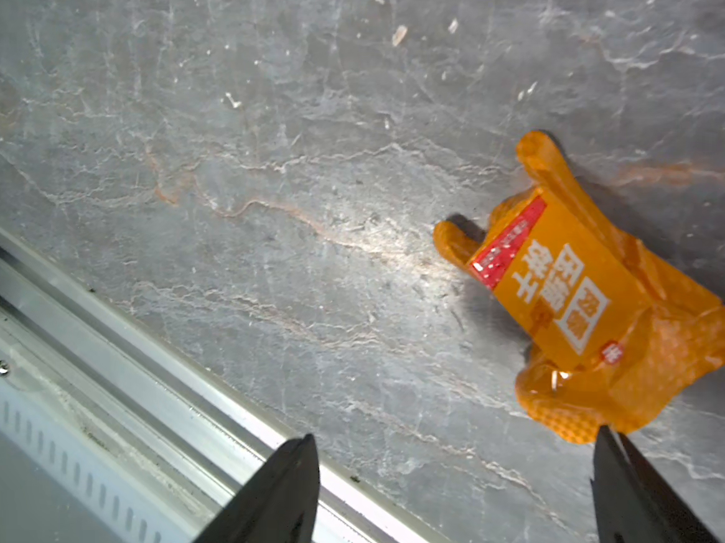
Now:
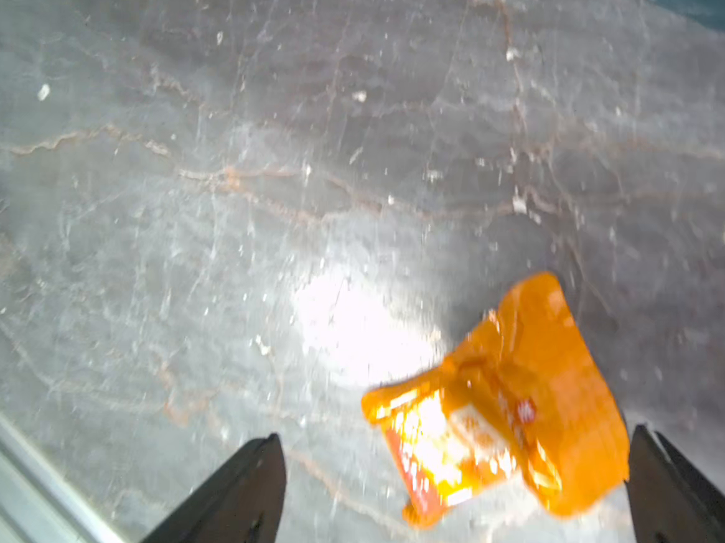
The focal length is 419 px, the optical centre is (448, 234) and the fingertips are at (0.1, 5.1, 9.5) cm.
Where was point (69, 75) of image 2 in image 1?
out of view
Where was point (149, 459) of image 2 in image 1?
[152, 248]
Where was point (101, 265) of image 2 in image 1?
[74, 63]
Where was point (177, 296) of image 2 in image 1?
[146, 72]
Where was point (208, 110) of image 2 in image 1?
out of view
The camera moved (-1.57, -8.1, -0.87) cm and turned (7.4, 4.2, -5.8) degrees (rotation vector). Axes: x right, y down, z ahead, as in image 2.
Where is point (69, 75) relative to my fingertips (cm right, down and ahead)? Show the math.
Same point in image 1: out of view, so can't triangulate
Depth by eye: about 20.2 cm
Right of the camera: about -18.4 cm
Down from the camera: about -7.2 cm
Offset = (right, down, depth) - fingertips = (-18.4, -7.2, 20.2) - (0.1, 5.1, 9.5) = (-18.5, -12.3, 10.7) cm
Between the fingers? no
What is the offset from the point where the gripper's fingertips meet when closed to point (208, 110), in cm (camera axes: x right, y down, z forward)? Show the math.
Same point in image 1: out of view, so can't triangulate
Depth by eye: about 18.0 cm
Right of the camera: about -10.3 cm
Down from the camera: about -5.0 cm
Offset = (right, down, depth) - fingertips = (-10.3, -5.0, 18.0) - (0.1, 5.1, 9.5) = (-10.4, -10.1, 8.5) cm
Between the fingers? no
